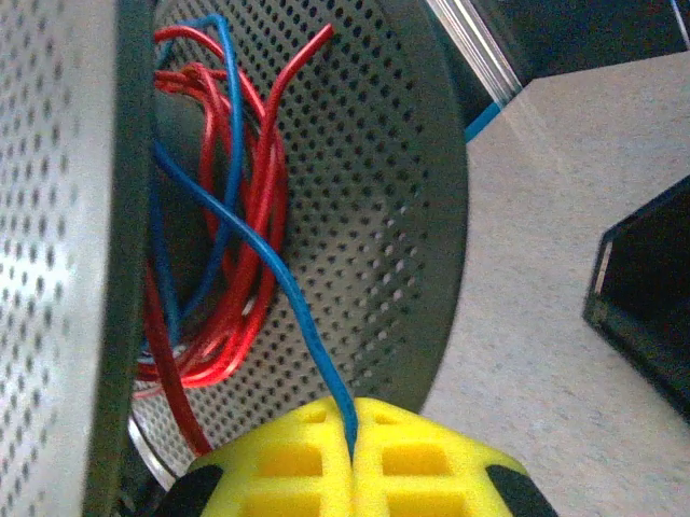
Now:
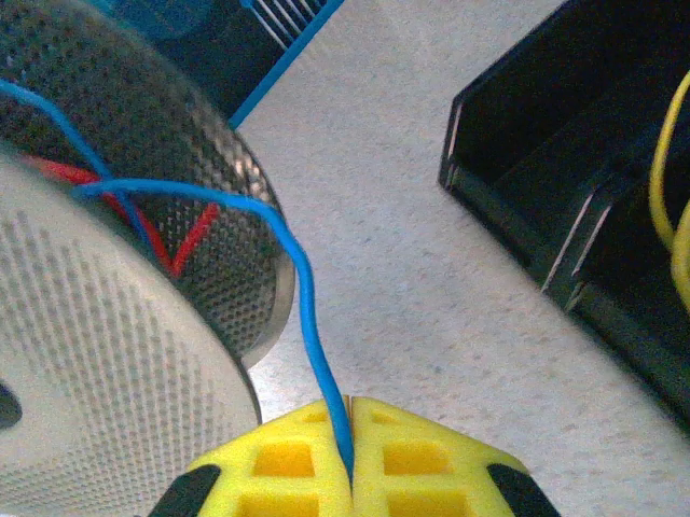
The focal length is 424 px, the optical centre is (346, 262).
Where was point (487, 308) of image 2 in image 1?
[648, 472]
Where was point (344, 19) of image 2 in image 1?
[479, 148]
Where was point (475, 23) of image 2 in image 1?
[620, 155]
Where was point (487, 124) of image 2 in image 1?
[642, 262]
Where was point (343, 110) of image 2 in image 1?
[475, 231]
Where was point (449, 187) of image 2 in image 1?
[594, 323]
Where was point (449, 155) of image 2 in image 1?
[595, 291]
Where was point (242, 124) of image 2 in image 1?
hidden
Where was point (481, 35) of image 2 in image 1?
[627, 166]
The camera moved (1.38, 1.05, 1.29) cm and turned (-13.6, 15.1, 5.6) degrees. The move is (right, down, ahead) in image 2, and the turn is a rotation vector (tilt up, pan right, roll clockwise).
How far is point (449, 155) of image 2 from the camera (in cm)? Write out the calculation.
Match in image 1: (595, 291)
Lens distortion: small
Without the rotation = (595, 291) rotated by (13.6, -15.1, -5.6) degrees = (462, 174)
Shift in y = 174 - 155 = 19 px
Pixels from centre = 174 - 262 = -88 px
Depth = (focal length × move down - pixels from centre × move ahead) / shift = (424 × 1.05 - (-88) × 1.29) / 19 = (445.2 - (-113.52)) / 19 = 558.72 / 19 = 29.4 cm
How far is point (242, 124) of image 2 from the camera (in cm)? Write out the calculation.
Match in image 1: hidden, so can't triangulate
Depth ≈ 65.3 cm
